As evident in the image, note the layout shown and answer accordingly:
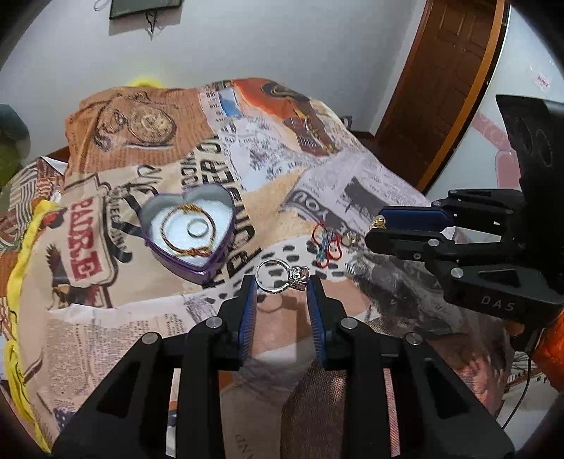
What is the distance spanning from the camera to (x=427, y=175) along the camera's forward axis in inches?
40.82

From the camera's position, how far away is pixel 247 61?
1050mm

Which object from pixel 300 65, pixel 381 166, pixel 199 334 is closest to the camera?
pixel 199 334

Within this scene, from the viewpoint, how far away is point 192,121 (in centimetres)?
48.6

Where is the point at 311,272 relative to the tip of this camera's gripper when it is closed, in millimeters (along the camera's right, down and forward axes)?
(24, 2, 43)

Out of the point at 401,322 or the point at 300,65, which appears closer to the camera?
the point at 401,322

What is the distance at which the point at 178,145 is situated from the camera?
0.425 metres

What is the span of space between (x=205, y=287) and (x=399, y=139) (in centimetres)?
213.1

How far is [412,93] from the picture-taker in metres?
1.415

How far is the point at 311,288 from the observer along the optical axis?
0.111 m

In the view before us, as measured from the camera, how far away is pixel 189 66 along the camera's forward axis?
0.909 meters

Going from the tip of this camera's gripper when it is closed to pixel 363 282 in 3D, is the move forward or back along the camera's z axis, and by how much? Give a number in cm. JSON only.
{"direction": "forward", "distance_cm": 4.3}

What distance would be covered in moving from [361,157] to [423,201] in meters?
0.143

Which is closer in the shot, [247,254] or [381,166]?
[247,254]

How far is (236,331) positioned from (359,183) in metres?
0.287

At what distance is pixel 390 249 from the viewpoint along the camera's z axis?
129 millimetres

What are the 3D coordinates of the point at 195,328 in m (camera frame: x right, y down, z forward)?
(-0.034, 0.039, 0.073)

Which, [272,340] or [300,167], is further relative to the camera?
[300,167]

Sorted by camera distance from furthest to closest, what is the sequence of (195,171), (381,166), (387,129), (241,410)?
(387,129)
(381,166)
(195,171)
(241,410)

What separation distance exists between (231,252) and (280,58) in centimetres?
145.2

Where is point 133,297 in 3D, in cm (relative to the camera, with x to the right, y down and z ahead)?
(-14.3, 6.6, 16.3)

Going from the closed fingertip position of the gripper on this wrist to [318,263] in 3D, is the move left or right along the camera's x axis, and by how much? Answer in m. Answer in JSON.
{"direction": "right", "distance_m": 0.031}

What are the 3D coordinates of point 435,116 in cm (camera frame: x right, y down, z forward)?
(128.2, -92.8, 130.0)

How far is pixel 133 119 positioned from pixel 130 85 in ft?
2.914

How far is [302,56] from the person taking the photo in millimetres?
1153

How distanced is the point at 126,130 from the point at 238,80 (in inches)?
17.56

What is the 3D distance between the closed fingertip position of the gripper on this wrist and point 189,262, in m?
0.089
